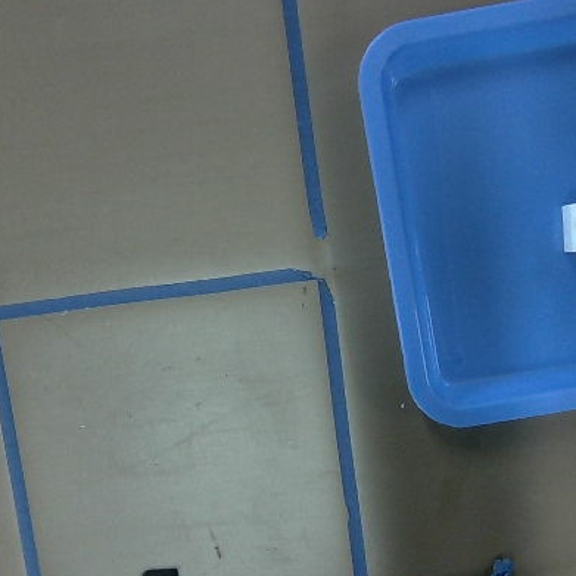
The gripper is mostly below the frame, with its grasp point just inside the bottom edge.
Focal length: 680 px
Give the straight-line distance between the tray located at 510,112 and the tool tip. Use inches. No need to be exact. 15 inches.
